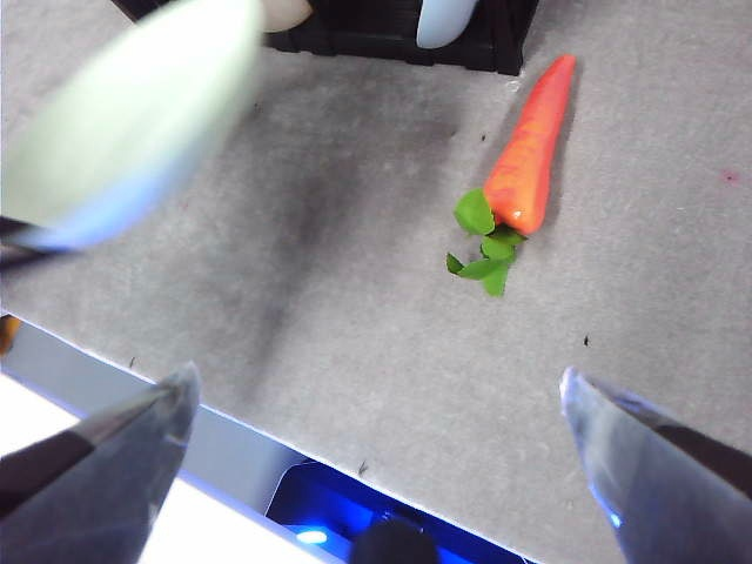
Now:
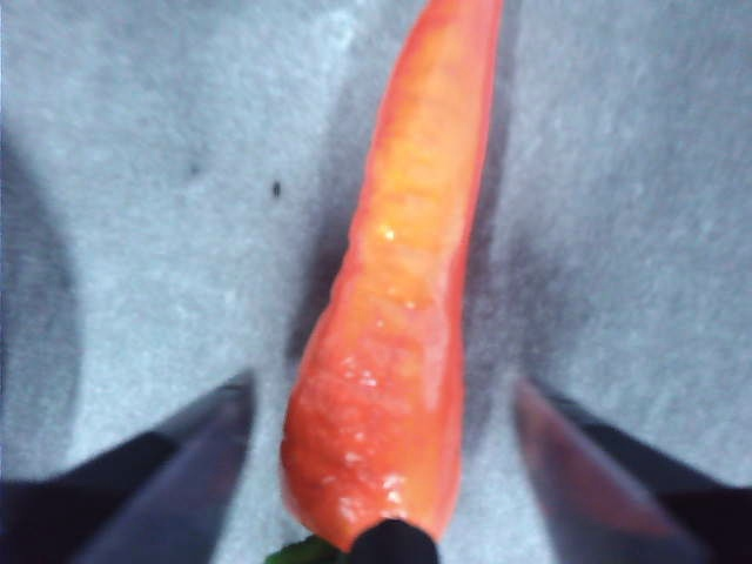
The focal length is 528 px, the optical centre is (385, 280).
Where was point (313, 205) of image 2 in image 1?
[497, 142]
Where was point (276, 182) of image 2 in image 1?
[483, 135]
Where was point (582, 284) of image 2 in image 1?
[600, 164]
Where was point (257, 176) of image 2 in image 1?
[476, 134]
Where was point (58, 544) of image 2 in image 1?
on the gripper
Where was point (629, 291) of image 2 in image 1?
[618, 166]
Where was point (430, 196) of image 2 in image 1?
[541, 119]
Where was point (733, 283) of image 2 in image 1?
[660, 162]
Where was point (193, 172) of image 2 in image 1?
[452, 133]
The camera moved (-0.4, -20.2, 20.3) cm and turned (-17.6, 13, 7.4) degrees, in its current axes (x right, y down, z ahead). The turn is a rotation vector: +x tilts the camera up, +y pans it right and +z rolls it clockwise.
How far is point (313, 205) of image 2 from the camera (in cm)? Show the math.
In image 1: (497, 142)
Lens distortion: small
Corrected for the turn = (497, 142) rotated by (17.6, -13, -7.4) degrees = (350, -56)
Disparity in y = -56 - 205 = -261 px
Pixels from centre = -56 - 280 = -336 px
Depth = (focal length × move down - pixels from centre × move ahead) / disparity = (528 × (-20.2) - (-336) × 20.3) / (-261) = (-10665.6 - (-6820.8)) / (-261) = -3844.8 / (-261) = 14.7 cm
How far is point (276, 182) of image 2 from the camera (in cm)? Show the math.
In image 1: (483, 135)
Lens distortion: small
Corrected for the turn = (483, 135) rotated by (17.6, -13, -7.4) degrees = (333, -65)
Disparity in y = -65 - 182 = -247 px
Pixels from centre = -65 - 280 = -345 px
Depth = (focal length × move down - pixels from centre × move ahead) / disparity = (528 × (-20.2) - (-345) × 20.3) / (-247) = (-10665.6 - (-7003.5)) / (-247) = -3662.1 / (-247) = 14.8 cm
